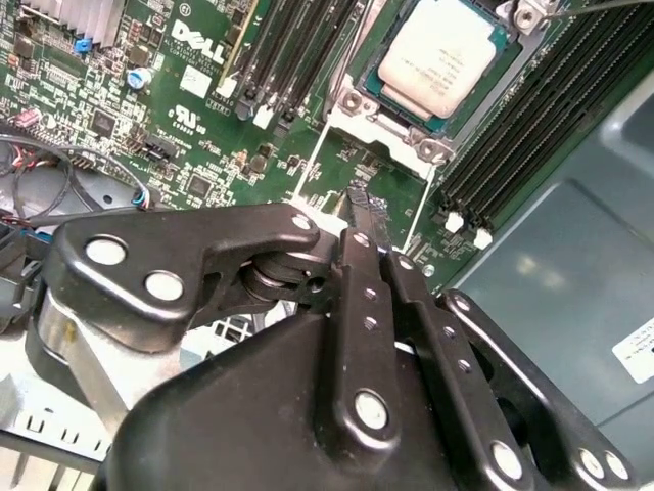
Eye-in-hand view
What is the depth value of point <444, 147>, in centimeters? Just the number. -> 21.0
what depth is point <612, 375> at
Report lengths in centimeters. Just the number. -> 14.5
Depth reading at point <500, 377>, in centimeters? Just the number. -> 10.3
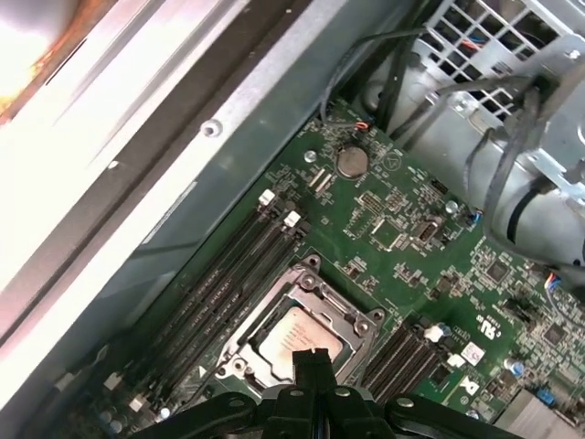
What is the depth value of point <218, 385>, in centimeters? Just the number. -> 23.7
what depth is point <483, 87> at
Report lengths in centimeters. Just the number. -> 22.9
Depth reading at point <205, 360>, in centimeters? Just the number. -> 23.7
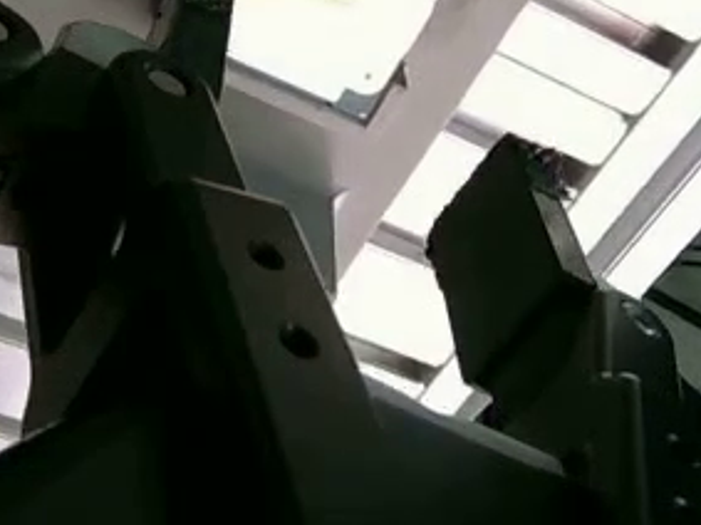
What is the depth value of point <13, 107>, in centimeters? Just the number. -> 10.0
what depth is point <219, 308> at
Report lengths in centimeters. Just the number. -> 8.0
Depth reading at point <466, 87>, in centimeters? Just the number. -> 23.6
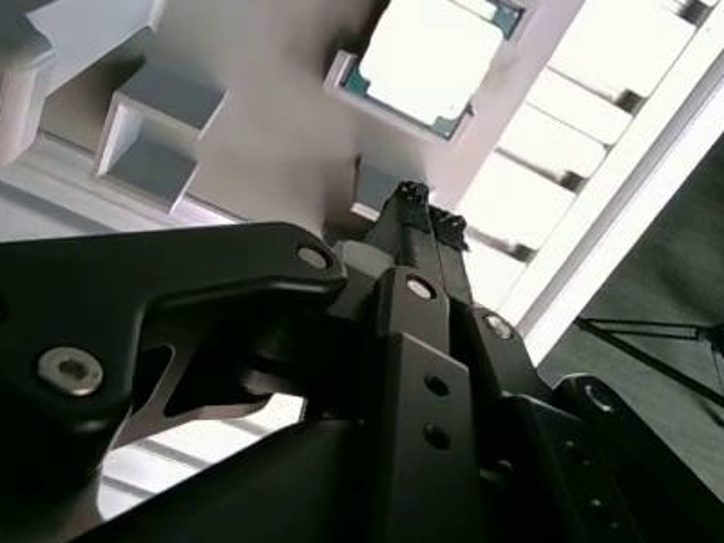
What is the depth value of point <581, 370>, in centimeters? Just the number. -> 142.8
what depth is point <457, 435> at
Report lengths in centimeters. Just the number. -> 8.6
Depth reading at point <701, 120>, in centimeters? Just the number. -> 29.4
